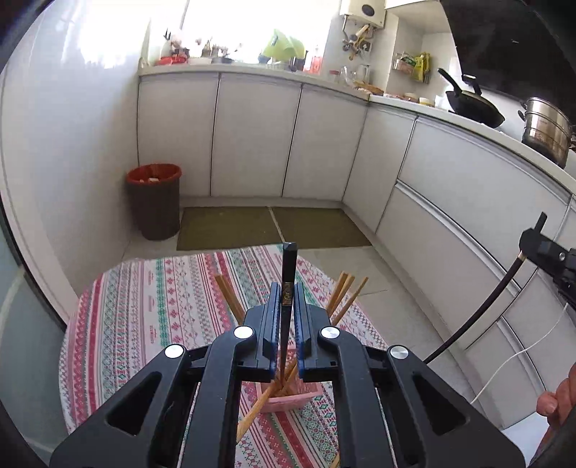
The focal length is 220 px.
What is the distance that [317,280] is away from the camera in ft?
1.702

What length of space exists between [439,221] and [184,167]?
1.179m

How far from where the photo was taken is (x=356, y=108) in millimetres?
1040

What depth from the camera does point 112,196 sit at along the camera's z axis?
2.139 feet

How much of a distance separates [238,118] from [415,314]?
1197 mm

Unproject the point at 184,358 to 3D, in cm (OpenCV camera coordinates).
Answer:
(-3.6, 4.3, 6.2)

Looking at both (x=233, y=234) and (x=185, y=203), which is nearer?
(x=233, y=234)

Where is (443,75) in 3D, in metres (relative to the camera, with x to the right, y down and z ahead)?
(0.612, -0.628, 0.533)

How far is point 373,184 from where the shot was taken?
3.581ft

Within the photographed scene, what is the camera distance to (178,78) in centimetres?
72.7

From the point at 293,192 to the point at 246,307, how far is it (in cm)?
95.5

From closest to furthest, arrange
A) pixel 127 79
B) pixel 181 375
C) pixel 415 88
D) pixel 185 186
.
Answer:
pixel 181 375 < pixel 127 79 < pixel 185 186 < pixel 415 88

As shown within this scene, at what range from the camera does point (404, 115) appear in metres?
0.807

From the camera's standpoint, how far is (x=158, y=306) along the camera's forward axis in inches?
14.54

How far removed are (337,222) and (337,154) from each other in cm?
40.0

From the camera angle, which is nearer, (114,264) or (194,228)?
(114,264)

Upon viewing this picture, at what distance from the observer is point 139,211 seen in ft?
2.634

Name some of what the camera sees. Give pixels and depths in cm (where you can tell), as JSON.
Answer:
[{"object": "black wok", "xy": [472, 107]}, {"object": "steel pot", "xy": [547, 130]}, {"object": "patterned tablecloth", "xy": [162, 306], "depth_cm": 37.2}, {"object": "red-lined bin", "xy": [154, 205], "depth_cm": 79.6}]
